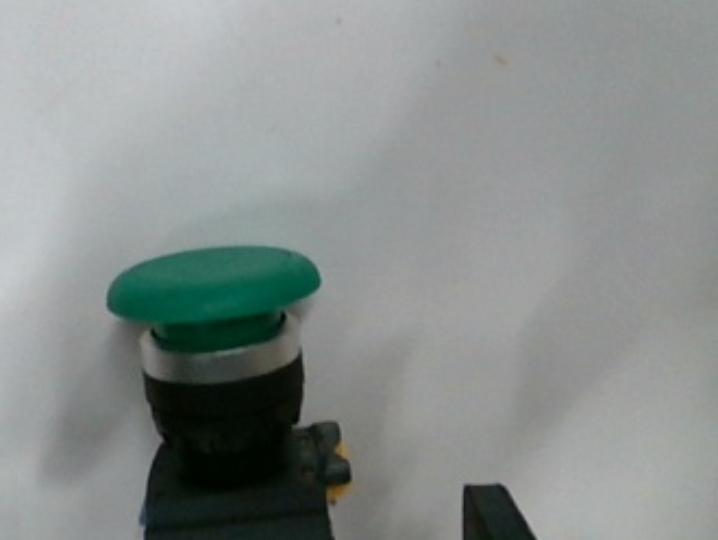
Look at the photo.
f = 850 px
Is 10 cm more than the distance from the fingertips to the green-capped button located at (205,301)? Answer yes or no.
Yes

